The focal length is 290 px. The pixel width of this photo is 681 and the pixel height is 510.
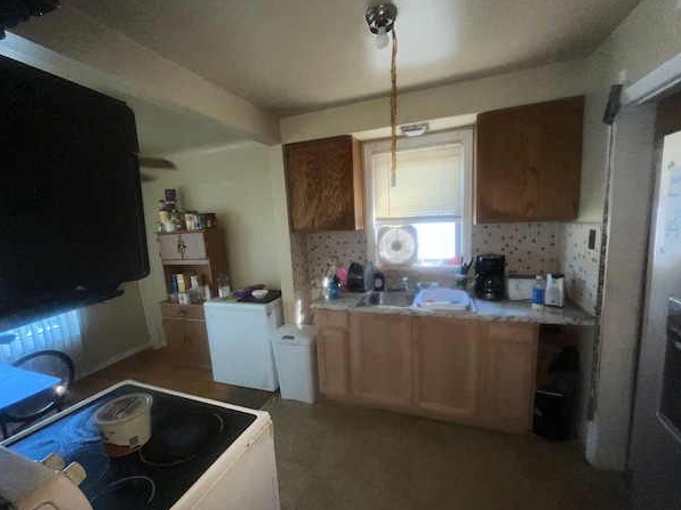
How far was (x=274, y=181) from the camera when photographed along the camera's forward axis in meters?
2.48

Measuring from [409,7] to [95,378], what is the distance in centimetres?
404

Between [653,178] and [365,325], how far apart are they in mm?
1715

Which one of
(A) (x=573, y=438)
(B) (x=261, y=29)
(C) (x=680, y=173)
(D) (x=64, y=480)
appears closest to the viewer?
(D) (x=64, y=480)

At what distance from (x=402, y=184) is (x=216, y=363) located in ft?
7.69

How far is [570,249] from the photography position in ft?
6.46

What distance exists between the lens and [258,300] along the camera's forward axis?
266cm

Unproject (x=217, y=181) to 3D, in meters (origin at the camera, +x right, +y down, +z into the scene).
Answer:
(-1.33, -0.78, 3.17)

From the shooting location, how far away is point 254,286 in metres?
2.91

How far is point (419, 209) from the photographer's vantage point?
2470mm

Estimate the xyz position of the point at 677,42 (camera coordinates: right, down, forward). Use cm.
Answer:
(123, -78, 112)

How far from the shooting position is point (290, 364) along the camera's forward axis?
2366 millimetres

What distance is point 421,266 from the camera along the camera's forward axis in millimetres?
2479

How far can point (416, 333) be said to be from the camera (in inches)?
78.9

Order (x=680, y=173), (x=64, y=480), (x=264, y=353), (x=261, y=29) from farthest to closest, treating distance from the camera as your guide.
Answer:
(x=264, y=353)
(x=261, y=29)
(x=680, y=173)
(x=64, y=480)

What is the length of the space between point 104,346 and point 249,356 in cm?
194

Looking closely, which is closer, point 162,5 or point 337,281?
point 162,5

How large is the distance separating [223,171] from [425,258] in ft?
7.39

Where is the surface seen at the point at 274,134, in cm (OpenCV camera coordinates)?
(-53, -97, 238)

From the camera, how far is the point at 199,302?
2988 millimetres

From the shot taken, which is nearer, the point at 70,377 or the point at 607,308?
the point at 607,308

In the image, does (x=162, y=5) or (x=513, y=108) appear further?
(x=513, y=108)

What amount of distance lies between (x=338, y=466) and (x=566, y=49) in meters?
2.68
